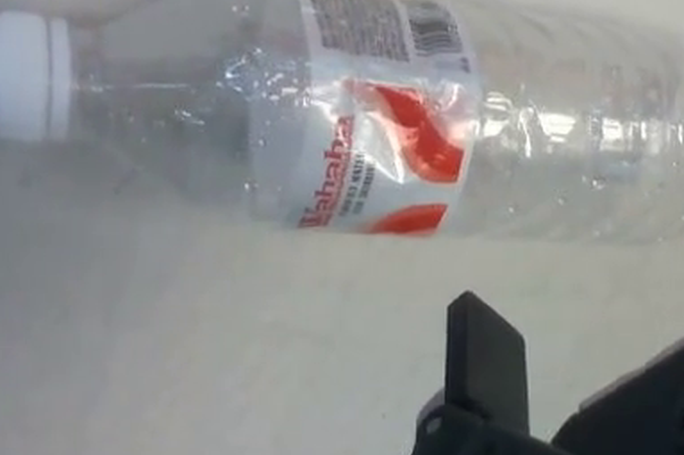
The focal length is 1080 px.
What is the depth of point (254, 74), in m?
0.275
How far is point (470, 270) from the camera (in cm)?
41.4
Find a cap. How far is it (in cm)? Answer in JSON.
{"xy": [31, 56], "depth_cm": 26.6}
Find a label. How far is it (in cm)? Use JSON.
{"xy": [397, 88], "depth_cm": 28.8}
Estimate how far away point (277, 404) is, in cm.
42.5
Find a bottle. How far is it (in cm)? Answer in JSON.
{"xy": [336, 106], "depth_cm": 28.2}
